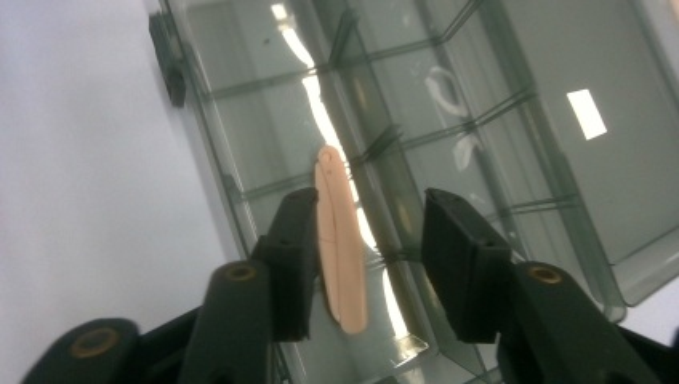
**Question:** Q: distance between pixel (108, 277) and the stick located at (341, 247)?
**Answer:** 9.6 centimetres

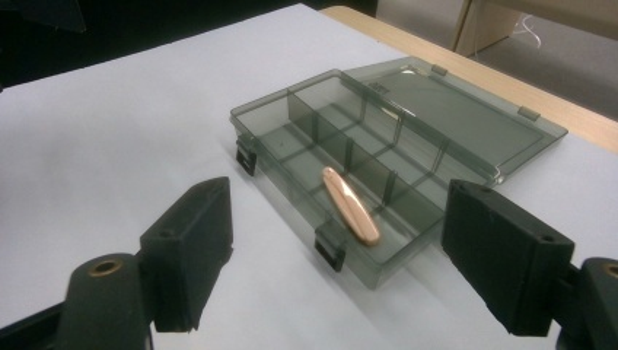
**Question:** Q: distance between pixel (53, 61) and the box located at (467, 110)?
**Answer:** 54.5 centimetres

